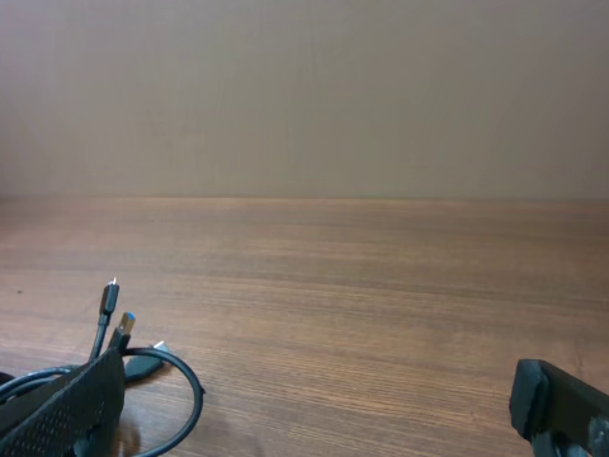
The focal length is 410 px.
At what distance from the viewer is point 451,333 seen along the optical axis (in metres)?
0.355

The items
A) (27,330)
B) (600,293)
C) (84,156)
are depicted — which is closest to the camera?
(600,293)

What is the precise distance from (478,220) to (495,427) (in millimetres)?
313

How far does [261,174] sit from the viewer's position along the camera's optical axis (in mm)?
683

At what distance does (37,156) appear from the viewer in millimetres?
823

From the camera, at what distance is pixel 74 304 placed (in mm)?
480

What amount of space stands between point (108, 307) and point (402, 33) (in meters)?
0.461

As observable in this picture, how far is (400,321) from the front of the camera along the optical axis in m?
0.376

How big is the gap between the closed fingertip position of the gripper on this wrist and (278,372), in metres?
0.264

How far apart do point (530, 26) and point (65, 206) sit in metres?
0.808

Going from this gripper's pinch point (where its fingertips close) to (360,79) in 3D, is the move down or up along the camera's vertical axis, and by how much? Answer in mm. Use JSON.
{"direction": "up", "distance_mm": 240}

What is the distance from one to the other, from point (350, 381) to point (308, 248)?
0.223 m

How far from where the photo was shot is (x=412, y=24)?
1.674ft

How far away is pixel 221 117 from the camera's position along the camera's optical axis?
65.8 centimetres

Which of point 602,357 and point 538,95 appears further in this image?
point 538,95

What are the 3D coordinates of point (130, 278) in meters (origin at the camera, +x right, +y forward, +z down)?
(-0.214, 0.516, 0.062)

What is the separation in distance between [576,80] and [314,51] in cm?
33.5

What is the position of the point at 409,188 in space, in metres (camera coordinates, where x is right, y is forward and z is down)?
(0.158, 0.613, -0.060)

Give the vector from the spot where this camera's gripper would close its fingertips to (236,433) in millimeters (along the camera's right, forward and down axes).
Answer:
(-53, 202, 112)

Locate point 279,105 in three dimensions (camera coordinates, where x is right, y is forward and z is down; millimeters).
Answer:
(-36, 618, -183)

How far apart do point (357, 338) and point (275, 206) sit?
336 mm

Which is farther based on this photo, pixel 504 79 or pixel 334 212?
pixel 334 212

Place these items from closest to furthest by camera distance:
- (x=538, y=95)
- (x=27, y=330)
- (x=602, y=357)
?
(x=602, y=357) < (x=27, y=330) < (x=538, y=95)

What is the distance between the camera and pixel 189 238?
595 mm

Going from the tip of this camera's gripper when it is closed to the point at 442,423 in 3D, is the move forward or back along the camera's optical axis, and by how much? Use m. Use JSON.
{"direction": "forward", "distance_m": 0.184}

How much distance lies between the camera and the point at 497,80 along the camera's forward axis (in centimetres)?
50.8

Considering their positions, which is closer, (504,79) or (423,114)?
(504,79)
